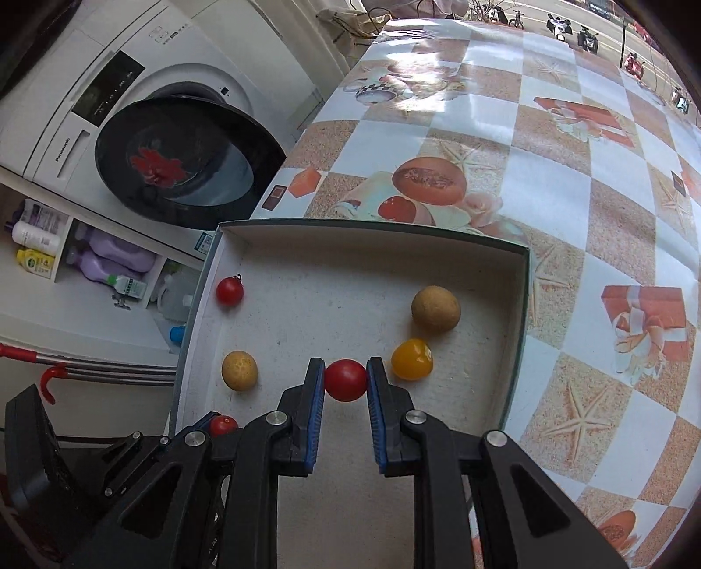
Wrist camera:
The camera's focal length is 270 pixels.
> Tell me the distance between the camera and the spot at column 227, row 240.
approximately 7.8 in
> camera to the spot at column 384, row 148 longer than camera to the spot at column 472, row 334? True or false?
true
> Which is closest to the camera between the spot at column 380, row 152 and the spot at column 196, row 152?
the spot at column 380, row 152
> Estimate the distance from the camera to the spot at column 200, row 127.
approximately 13.4 in
> Could you estimate how far the spot at column 302, row 231 is from the camera?
approximately 6.6 in
